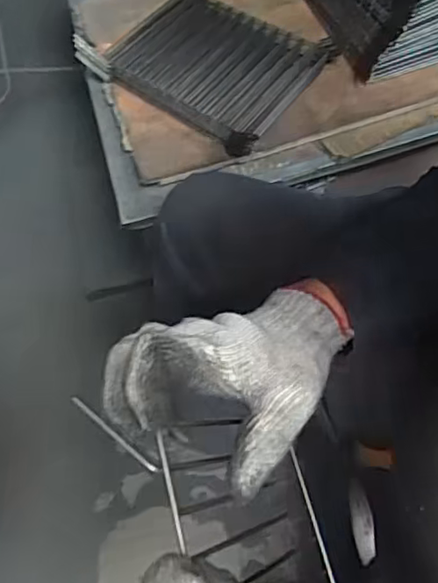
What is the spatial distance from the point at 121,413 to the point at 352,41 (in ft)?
1.957

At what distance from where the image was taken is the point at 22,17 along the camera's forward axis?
1.548m

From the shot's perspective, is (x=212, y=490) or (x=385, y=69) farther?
(x=212, y=490)

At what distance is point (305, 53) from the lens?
759 mm

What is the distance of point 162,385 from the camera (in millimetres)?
376

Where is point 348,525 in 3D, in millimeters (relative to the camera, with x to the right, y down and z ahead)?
(206, 356, 1006)

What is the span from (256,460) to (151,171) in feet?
1.461

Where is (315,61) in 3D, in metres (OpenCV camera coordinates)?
(0.132, -0.315, 0.760)

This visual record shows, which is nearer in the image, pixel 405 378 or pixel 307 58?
pixel 405 378

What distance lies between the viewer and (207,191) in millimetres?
603

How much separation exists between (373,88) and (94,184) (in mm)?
721

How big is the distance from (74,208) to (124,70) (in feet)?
1.942

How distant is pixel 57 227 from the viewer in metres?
1.296

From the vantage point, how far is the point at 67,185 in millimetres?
1278

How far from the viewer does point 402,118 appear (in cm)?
74.7

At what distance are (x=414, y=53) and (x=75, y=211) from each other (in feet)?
2.693

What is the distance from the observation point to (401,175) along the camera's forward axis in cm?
81.7

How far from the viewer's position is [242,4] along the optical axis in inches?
32.23

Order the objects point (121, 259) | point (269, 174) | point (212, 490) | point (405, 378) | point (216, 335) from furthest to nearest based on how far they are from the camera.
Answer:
point (121, 259) > point (212, 490) > point (269, 174) > point (405, 378) > point (216, 335)

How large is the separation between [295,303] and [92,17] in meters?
0.639

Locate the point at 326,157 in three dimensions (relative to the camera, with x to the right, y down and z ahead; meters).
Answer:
(0.138, -0.174, 0.737)

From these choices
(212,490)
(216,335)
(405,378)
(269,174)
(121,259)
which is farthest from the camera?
(121,259)
